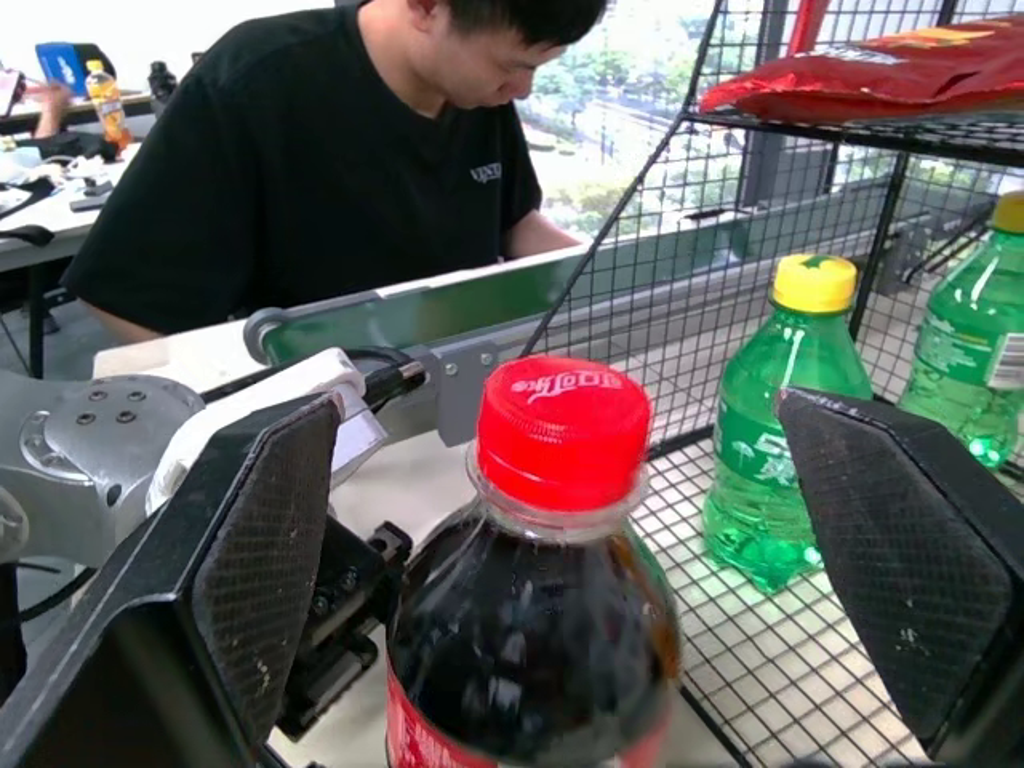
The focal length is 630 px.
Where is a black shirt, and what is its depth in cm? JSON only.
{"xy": [285, 184], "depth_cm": 65.5}
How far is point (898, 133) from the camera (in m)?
0.210
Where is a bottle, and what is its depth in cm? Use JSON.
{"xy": [759, 535], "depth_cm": 28.9}
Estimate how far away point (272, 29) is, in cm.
63.2
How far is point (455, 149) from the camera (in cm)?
76.8
